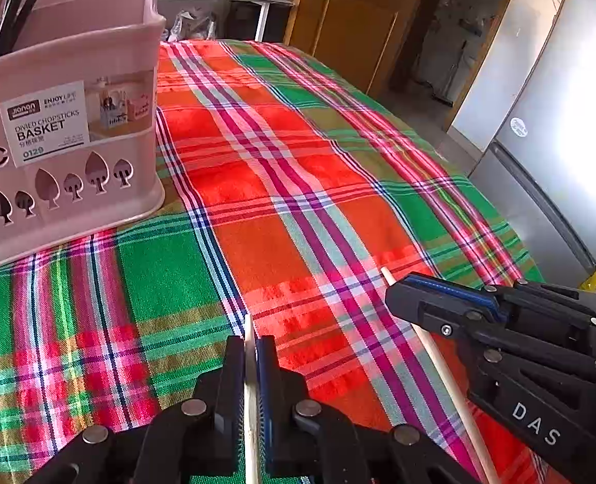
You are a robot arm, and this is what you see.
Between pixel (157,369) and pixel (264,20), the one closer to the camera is pixel (157,369).
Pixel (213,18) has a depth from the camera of 111.1 cm.
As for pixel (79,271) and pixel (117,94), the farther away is pixel (79,271).
